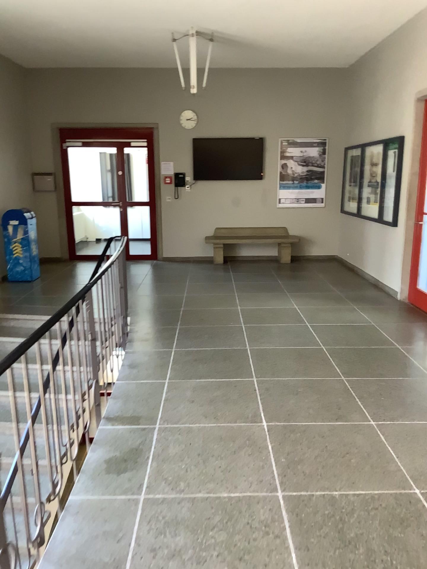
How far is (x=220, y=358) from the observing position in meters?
4.14

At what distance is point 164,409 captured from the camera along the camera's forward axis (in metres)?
3.25

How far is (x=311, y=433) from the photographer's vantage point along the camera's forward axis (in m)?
2.88

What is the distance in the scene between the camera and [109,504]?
7.51 feet

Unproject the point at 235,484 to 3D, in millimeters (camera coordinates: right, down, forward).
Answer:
(119, 1058, 2424)

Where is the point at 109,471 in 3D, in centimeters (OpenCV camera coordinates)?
(-56, 105, 256)

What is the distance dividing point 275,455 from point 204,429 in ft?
1.68

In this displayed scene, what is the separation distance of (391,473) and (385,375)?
4.22ft

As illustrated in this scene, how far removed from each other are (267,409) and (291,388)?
14.4 inches

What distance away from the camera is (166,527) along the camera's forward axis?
2.14 metres

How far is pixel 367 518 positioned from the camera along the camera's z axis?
2178 millimetres

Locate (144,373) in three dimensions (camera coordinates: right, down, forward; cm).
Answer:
(-55, 77, 384)

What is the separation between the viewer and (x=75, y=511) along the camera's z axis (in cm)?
224

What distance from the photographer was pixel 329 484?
2414 millimetres

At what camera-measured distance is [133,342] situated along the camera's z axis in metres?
4.55
